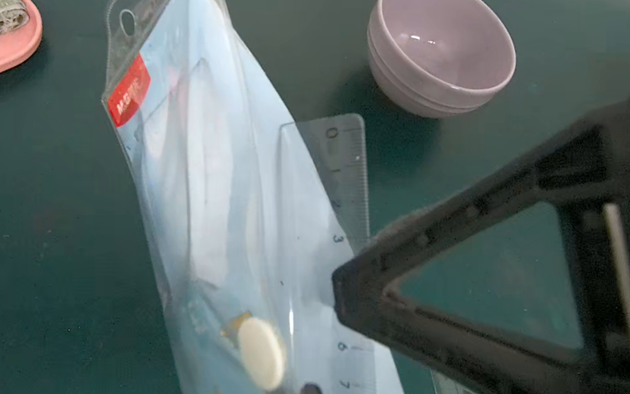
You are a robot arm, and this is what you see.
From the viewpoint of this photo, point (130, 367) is 217 millimeters away.
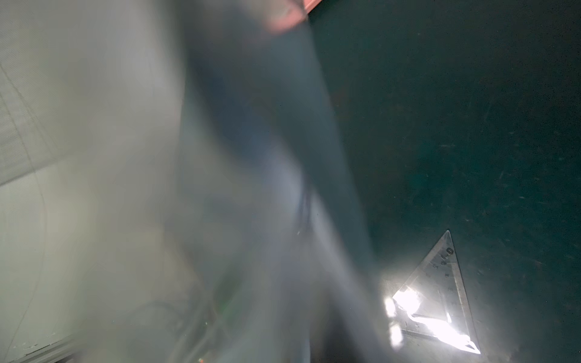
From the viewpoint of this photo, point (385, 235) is 190 millimeters away.
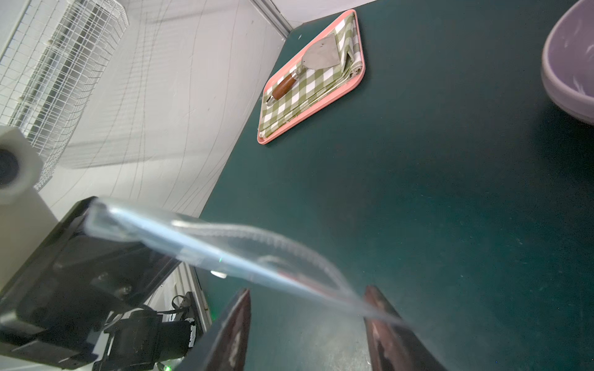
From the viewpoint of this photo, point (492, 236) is 198 millimeters away.
